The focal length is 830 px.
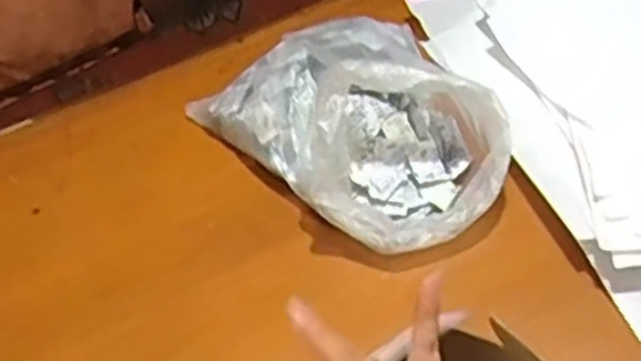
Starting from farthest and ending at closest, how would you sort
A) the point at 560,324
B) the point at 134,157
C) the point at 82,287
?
the point at 134,157 → the point at 82,287 → the point at 560,324

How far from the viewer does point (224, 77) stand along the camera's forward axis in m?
0.823

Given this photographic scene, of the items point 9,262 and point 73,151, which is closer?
point 9,262

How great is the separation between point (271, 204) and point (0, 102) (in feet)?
1.285

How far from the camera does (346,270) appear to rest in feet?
2.143

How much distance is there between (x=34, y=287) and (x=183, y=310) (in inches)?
4.89

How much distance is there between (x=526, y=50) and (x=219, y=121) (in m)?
0.284

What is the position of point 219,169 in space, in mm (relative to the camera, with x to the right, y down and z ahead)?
(-90, -10, 741)

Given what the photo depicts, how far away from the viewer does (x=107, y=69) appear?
0.925 m

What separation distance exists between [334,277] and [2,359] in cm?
26.1

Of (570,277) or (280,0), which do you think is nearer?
(570,277)

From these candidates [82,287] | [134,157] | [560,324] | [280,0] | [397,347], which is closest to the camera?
[397,347]

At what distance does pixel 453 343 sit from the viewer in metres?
0.470

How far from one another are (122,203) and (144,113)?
0.355 ft

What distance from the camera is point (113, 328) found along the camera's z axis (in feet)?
2.154

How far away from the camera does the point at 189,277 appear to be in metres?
0.682

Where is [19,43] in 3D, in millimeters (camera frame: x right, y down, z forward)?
(-292, -132, 822)

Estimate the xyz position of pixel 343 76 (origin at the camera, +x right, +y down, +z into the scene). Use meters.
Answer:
(0.018, -0.080, 0.645)

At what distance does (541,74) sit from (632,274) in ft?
0.727

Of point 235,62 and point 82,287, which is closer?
point 82,287

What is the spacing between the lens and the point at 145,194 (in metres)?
0.735

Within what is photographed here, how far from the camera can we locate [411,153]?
0.692 metres

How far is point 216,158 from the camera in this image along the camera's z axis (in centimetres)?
74.9
